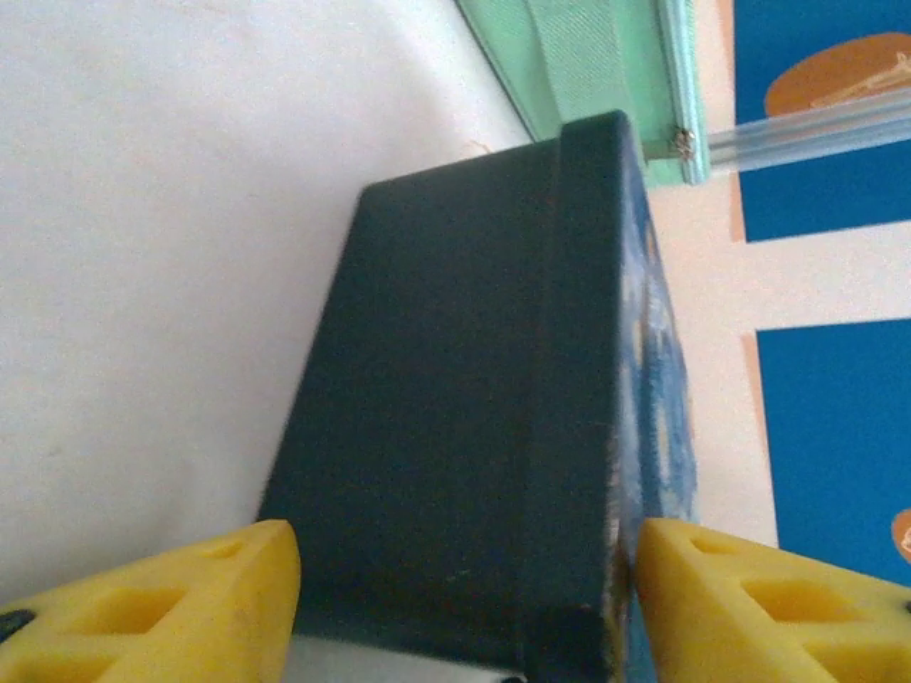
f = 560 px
Give the two-axis move, ignoring depth, that centers the gripper on the blue tin at pixel x=484, y=384.
Right 4 mm, then up 16 mm

